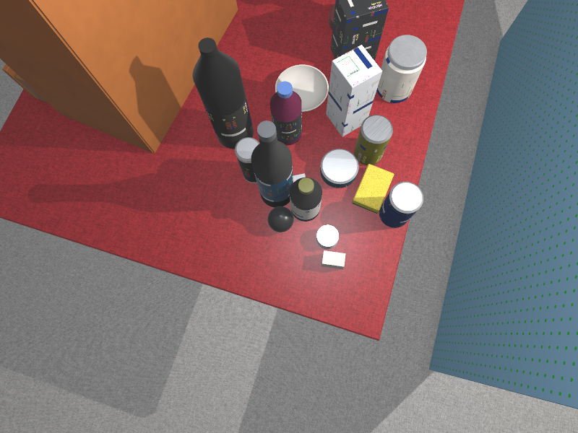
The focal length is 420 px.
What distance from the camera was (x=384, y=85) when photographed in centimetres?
96.0

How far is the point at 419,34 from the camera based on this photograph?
1061 mm

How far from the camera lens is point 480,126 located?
1.835 m

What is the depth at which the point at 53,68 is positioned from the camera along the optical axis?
29.08 inches

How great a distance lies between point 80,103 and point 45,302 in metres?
1.133

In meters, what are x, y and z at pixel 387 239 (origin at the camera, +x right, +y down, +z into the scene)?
(0.216, 0.050, 0.919)

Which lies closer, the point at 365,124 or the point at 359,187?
the point at 365,124

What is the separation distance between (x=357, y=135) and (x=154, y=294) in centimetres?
109.8

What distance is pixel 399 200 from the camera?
0.814m

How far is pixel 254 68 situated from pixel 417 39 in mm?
391

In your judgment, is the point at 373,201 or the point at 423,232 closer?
the point at 373,201

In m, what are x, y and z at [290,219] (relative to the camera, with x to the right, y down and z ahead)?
(0.002, 0.005, 0.889)

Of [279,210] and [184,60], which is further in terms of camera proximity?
[184,60]

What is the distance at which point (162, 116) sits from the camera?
37.59 inches

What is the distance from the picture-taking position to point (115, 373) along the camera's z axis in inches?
62.80

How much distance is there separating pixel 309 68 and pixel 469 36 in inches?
52.41

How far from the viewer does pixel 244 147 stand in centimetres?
84.1
